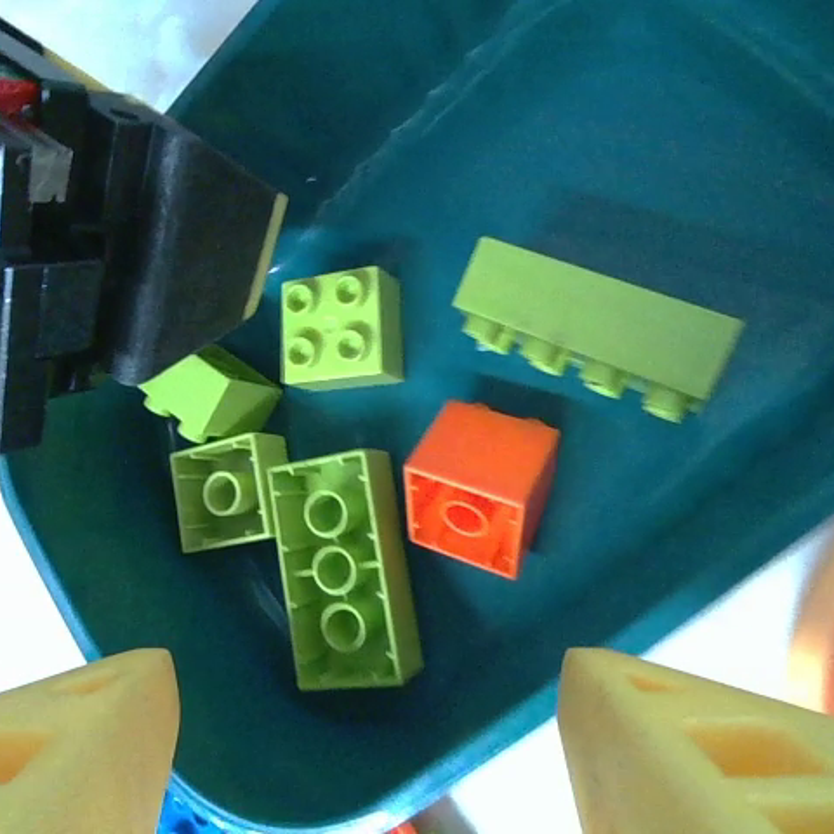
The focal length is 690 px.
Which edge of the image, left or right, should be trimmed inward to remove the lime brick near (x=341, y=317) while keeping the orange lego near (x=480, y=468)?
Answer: left
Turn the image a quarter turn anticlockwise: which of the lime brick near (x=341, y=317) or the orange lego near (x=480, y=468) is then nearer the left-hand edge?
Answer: the lime brick
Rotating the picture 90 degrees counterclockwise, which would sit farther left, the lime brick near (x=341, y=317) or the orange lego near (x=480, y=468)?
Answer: the lime brick
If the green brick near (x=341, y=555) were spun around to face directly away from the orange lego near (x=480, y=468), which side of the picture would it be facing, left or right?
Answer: left
